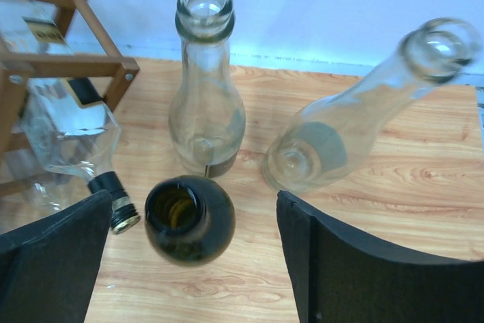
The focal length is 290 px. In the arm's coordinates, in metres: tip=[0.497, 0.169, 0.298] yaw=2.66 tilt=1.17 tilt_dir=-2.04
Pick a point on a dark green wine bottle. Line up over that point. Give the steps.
Dark green wine bottle: at (189, 207)
Going straight down, the gripper lands at: (193, 198)
Gap right in the picture ≈ -0.001 m
Gap up in the picture ≈ -0.007 m
Picture right, in the arm's axes = (cos(yaw), sin(yaw)) = (cos(2.66), sin(2.66)) = (-0.886, 0.463)
Picture up, in the arm's axes = (-sin(yaw), cos(yaw)) = (-0.463, -0.886)
Move = gap right × picture right + gap up × picture up = -0.001 × (-0.886, 0.463) + (-0.007) × (-0.463, -0.886) = (0.004, 0.006) m
Target = tip + move = (0.497, 0.169) + (0.004, 0.006) = (0.501, 0.175) m
Distance to move = √(0.004² + 0.006²) = 0.007 m
Lined up to begin with (within 0.02 m)? 0.007 < 0.02, so yes
